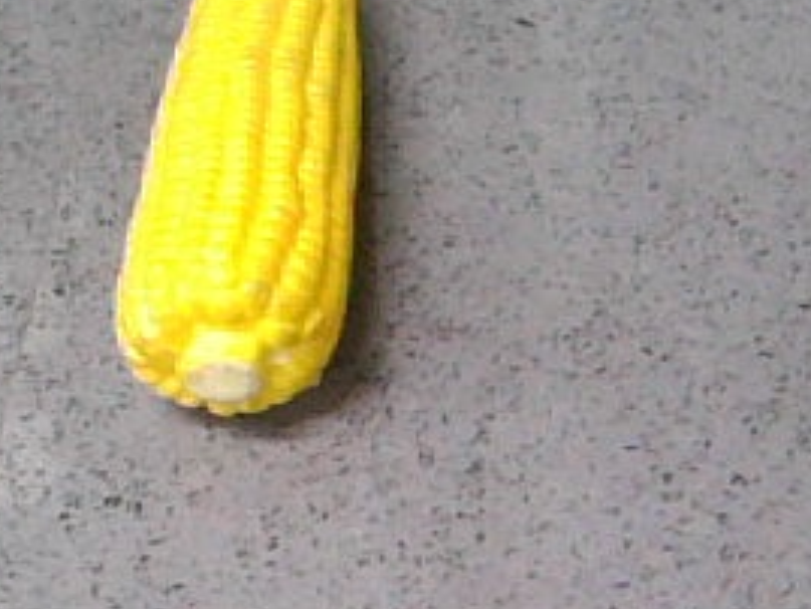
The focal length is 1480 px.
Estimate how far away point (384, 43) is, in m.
0.424
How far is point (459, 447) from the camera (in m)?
0.332
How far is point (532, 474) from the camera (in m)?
0.326
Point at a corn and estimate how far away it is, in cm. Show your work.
Location: (251, 161)
Endpoints: (151, 129), (364, 167)
Size in the image = √((364 - 151)² + (167 - 129)²) = 216 px
Actual size ≈ 5.1 cm
Depth = focal length · actual size / size in the image = 1480 · 5.1 / 216 = 34.9 cm
